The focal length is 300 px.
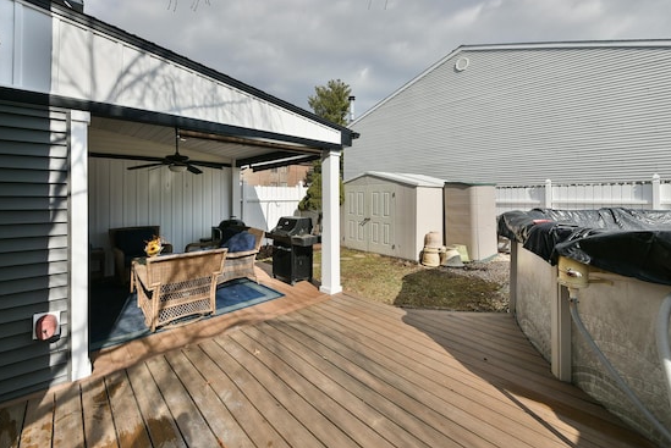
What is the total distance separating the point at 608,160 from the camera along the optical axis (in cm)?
845

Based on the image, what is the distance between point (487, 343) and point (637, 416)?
1261 millimetres

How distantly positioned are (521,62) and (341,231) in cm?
759

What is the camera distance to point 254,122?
360 centimetres

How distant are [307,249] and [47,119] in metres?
3.60

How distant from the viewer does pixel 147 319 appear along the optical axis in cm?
329

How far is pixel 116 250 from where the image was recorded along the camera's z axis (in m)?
4.94

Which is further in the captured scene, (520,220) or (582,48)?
(582,48)

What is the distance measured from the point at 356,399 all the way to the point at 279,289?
274 centimetres

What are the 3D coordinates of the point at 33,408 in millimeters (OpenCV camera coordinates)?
(-2108, 1285, 2031)

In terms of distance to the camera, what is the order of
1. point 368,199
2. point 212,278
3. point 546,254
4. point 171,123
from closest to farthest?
point 546,254
point 171,123
point 212,278
point 368,199

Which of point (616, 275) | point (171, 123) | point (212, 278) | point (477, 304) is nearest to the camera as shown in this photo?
point (616, 275)

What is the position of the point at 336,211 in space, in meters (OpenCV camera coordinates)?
(0.01, -0.19, 4.50)

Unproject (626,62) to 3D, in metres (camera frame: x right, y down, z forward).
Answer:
(7.68, -4.27, 8.15)

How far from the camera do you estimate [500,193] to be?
8.52 m

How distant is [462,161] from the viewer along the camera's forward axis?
10388 mm

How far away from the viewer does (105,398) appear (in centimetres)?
214

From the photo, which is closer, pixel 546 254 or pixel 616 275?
pixel 616 275

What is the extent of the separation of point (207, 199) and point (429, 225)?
17.8 feet

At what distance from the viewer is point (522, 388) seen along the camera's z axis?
2.39 meters

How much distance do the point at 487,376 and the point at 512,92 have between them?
986 cm

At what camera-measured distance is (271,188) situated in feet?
28.0

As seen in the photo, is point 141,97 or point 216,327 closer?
point 141,97
